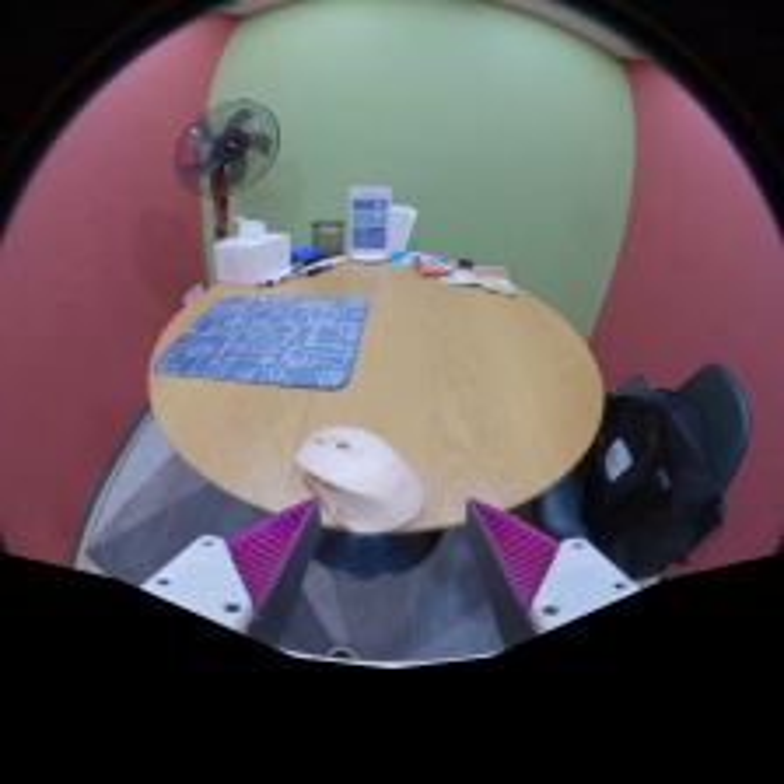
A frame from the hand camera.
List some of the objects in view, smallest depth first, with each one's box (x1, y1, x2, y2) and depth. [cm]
1. white computer mouse: [294, 427, 424, 532]; 21.1 cm
2. blue mouse pad: [154, 298, 368, 388]; 41.3 cm
3. white tissue box: [214, 234, 290, 287]; 54.9 cm
4. snack packet: [480, 276, 518, 294]; 67.7 cm
5. snack packet: [413, 252, 455, 276]; 67.8 cm
6. dark cup: [312, 220, 343, 256]; 69.2 cm

